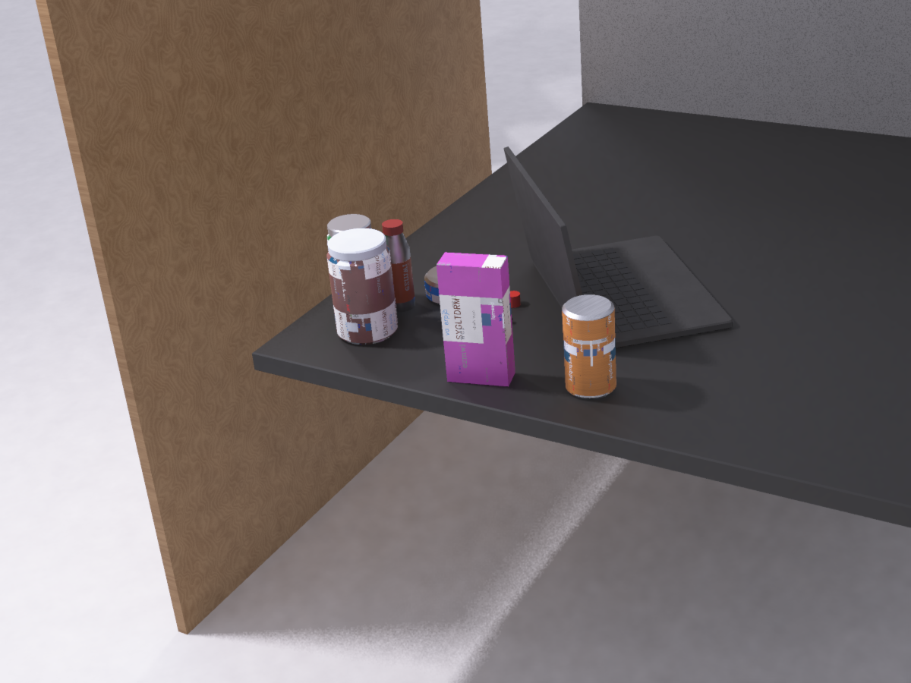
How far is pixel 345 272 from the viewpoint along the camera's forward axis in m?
1.879

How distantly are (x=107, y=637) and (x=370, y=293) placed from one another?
0.877 meters

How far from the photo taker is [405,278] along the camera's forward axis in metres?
1.994

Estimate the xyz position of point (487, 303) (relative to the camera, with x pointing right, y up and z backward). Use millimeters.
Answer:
(41, 49, -1750)

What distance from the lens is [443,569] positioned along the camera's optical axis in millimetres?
2441

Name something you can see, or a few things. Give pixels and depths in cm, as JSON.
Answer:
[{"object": "box", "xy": [476, 318], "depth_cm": 176.6}, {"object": "can", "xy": [589, 346], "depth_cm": 171.8}]

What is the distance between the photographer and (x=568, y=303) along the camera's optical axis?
1.733 m

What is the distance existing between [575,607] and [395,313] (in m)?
0.684

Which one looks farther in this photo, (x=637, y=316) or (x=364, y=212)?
(x=364, y=212)

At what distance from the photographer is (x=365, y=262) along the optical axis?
6.146 feet

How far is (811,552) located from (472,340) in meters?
0.942

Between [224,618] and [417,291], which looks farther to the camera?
[224,618]

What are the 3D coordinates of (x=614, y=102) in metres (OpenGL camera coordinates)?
(0.318, 0.478, -2.736)

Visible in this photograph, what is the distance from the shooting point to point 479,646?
7.398ft

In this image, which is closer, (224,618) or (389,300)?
(389,300)

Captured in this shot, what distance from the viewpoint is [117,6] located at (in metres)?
1.930

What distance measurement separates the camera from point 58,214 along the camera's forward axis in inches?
160.00

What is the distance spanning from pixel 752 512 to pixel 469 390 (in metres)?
0.923
